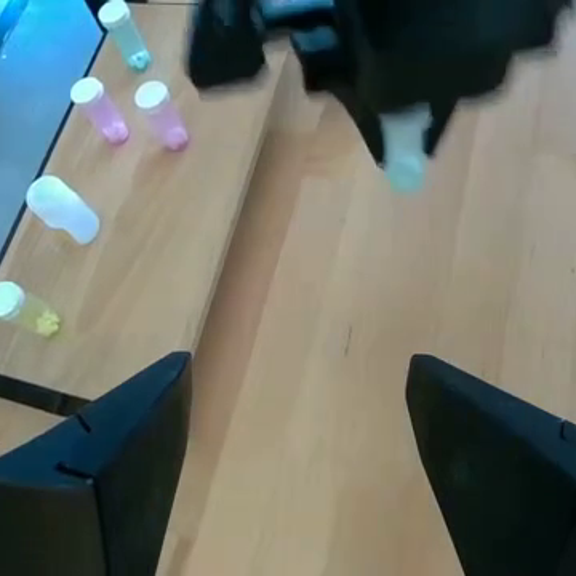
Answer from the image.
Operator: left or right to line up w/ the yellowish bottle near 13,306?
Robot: left
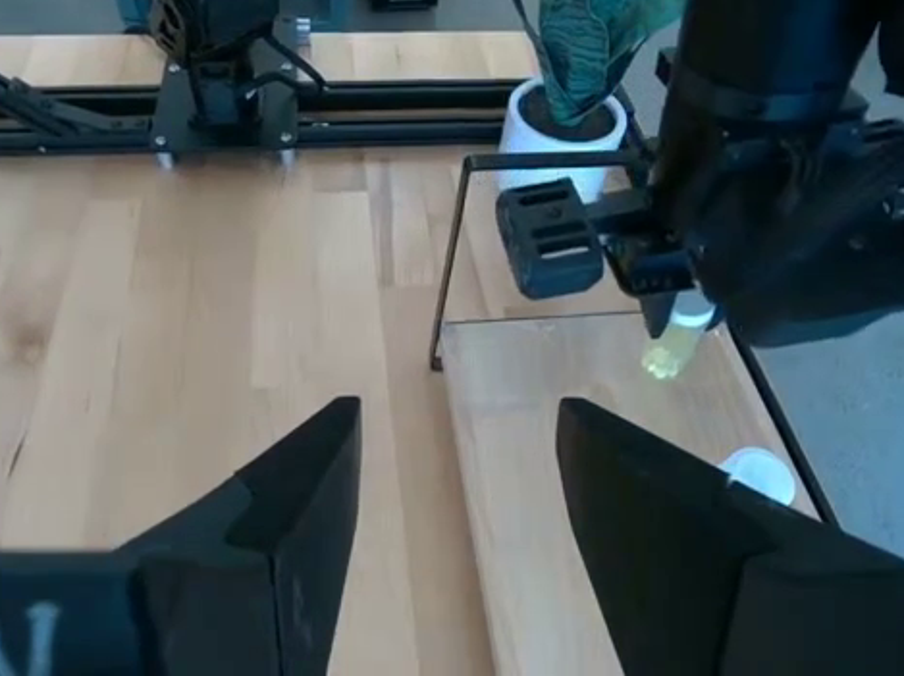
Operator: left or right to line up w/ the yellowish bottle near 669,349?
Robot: right
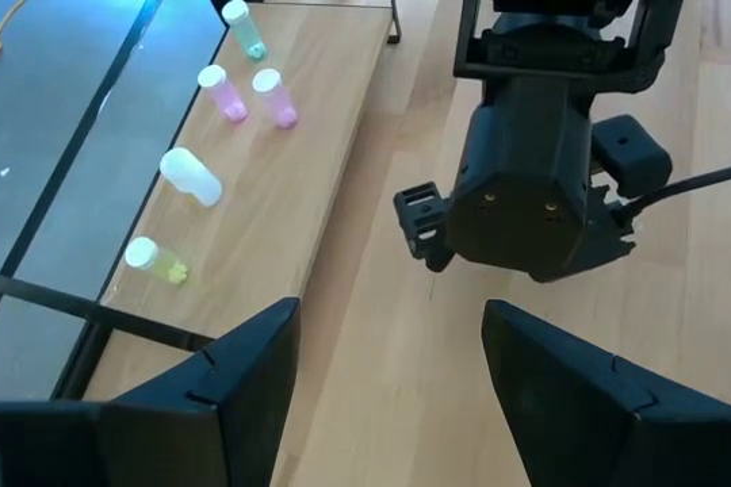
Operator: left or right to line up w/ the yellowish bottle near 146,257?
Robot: left
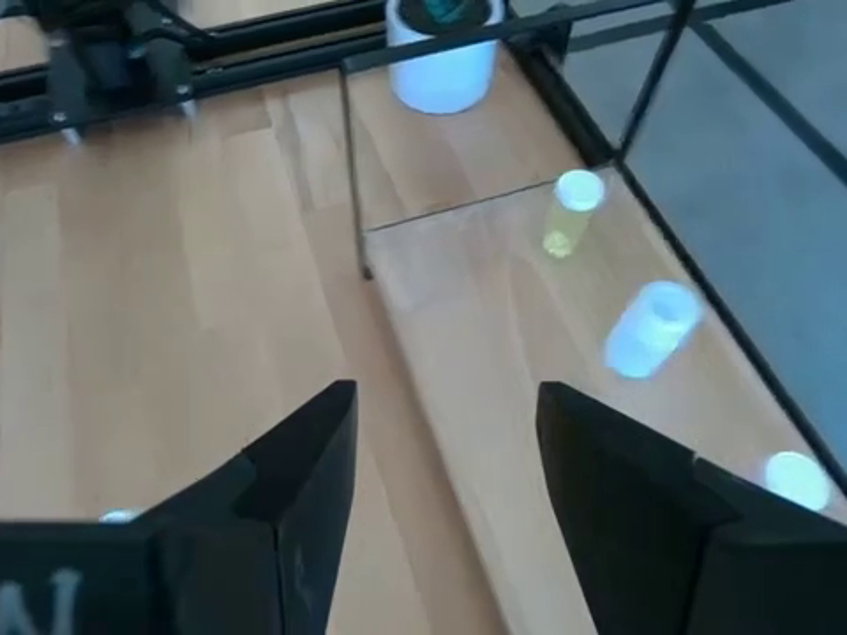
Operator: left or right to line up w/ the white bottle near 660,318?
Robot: right
